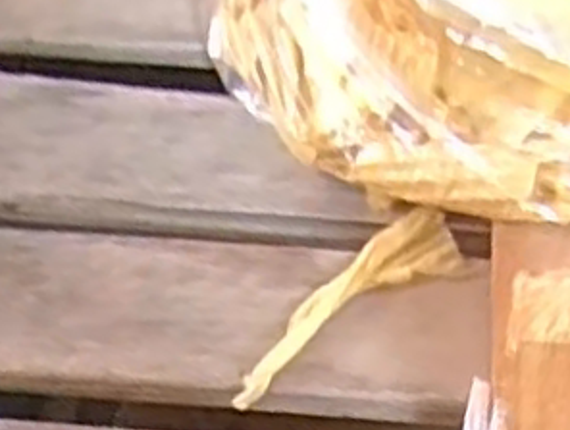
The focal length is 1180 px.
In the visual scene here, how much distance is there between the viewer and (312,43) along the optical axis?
1.348ft

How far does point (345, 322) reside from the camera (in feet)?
1.25

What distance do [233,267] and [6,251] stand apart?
0.259 ft

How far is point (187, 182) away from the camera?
43.0cm

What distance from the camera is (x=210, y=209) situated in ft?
1.39

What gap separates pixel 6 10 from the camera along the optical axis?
0.49 metres

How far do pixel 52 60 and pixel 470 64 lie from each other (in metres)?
0.19

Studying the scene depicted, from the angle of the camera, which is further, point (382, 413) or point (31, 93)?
point (31, 93)

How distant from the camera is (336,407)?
0.37 m

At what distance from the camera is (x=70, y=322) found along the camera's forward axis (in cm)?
39.6

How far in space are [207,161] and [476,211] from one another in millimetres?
109

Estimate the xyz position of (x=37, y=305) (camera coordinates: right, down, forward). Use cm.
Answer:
(-8.3, 3.0, 40.0)

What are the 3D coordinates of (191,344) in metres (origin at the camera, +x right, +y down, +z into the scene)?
(-0.031, 0.042, 0.388)

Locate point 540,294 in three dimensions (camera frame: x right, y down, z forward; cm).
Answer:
(5.3, 1.6, 24.4)

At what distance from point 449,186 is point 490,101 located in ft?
0.10

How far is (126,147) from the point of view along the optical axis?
44.3 centimetres

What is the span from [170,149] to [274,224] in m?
0.05

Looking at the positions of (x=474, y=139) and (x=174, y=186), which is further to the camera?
(x=174, y=186)

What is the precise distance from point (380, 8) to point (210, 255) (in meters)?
0.11

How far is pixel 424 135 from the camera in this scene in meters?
0.38
